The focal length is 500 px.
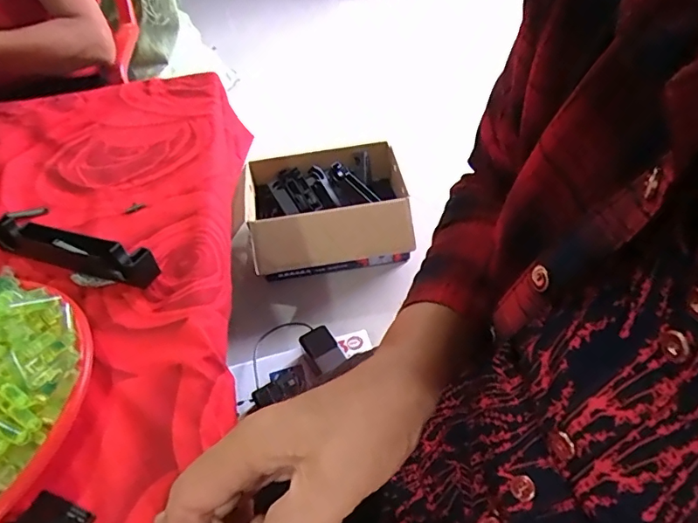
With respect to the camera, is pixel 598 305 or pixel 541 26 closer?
pixel 598 305

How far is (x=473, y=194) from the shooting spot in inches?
14.18

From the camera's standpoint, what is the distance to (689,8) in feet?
0.487

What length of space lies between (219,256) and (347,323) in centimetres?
60.8

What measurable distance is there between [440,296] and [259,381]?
0.650m

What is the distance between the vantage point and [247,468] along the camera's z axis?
21.8cm

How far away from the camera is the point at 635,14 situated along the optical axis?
0.517ft

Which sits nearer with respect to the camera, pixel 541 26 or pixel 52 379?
pixel 541 26

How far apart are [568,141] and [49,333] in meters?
0.381

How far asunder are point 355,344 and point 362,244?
0.240m

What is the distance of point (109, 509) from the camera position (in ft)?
1.064

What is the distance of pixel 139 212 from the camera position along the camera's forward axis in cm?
54.0

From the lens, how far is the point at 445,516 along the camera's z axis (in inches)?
11.46

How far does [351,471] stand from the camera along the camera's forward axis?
0.668 ft

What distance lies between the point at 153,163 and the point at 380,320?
612 millimetres

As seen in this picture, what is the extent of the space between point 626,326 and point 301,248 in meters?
0.857

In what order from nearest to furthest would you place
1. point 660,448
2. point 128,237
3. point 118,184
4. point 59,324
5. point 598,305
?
point 660,448 → point 598,305 → point 59,324 → point 128,237 → point 118,184

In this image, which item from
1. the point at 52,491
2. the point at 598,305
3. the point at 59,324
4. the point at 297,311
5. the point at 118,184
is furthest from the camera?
the point at 297,311

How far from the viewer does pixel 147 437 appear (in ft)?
1.173

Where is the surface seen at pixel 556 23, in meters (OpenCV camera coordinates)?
(0.094, -0.108, 0.224)

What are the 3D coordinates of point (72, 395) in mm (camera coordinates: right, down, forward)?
(-193, 94, 350)

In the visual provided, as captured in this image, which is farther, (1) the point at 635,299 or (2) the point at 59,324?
(2) the point at 59,324

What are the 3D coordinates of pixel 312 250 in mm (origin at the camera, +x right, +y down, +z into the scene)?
(-76, -24, 1037)
